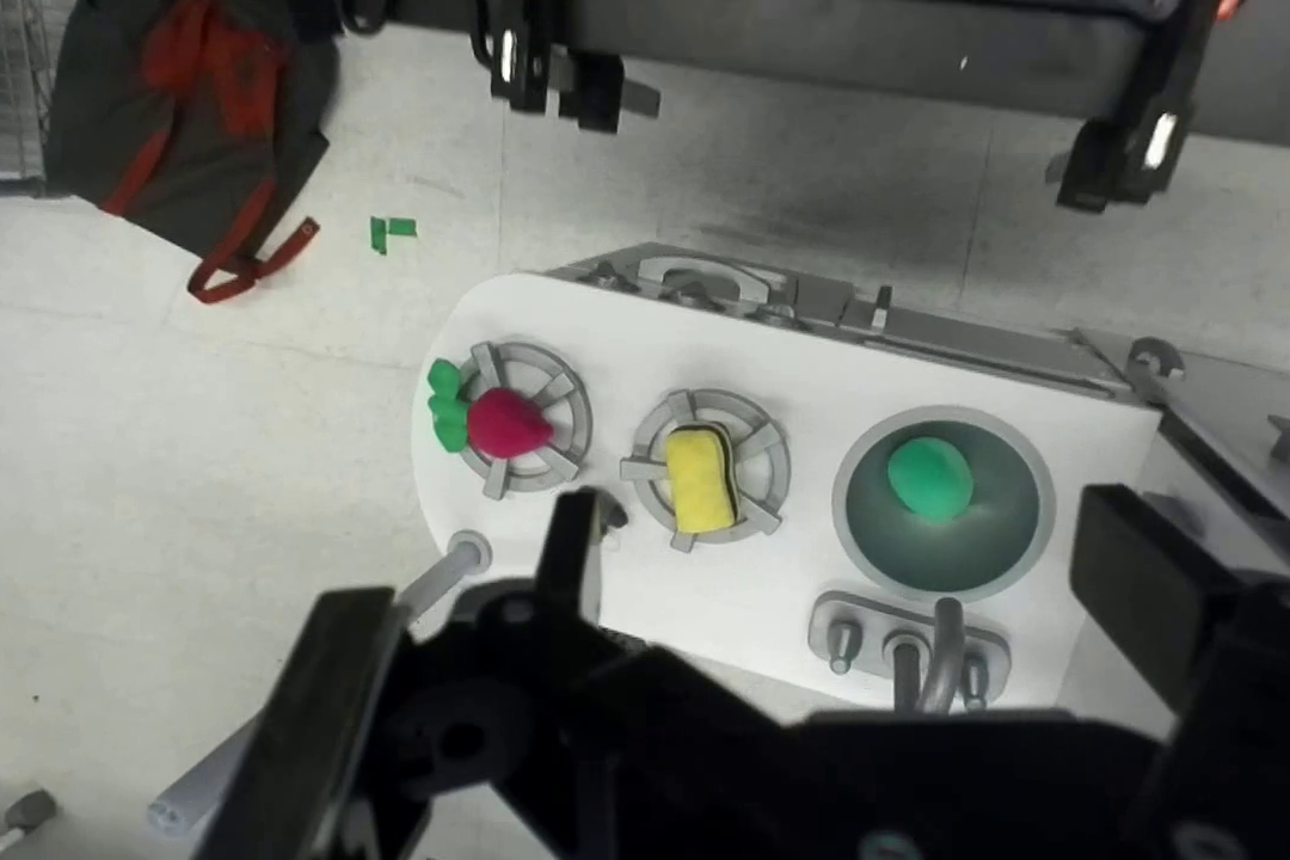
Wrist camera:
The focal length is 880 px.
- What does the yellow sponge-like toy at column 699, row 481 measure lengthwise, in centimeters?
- About 8.2cm.
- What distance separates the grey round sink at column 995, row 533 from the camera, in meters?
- I'd estimate 0.669m.
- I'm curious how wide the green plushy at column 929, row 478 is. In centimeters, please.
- Roughly 6.9cm.
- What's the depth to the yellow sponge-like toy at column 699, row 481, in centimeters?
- Somewhere near 65.9cm.
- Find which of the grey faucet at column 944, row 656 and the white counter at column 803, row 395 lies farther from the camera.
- The white counter is farther.
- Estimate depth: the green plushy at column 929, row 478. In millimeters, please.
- Roughly 671mm from the viewpoint.
